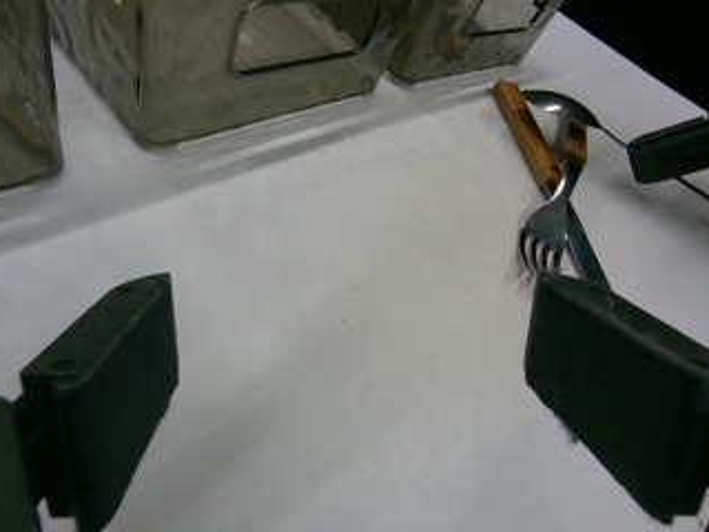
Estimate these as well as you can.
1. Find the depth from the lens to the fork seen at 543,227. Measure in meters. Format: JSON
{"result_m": 0.255}
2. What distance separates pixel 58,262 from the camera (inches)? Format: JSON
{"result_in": 6.0}
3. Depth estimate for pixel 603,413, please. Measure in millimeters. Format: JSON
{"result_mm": 83}
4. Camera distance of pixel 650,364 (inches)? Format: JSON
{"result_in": 2.9}
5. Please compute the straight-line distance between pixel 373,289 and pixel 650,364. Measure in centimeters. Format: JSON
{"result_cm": 12.6}
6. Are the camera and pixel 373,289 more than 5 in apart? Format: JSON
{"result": true}
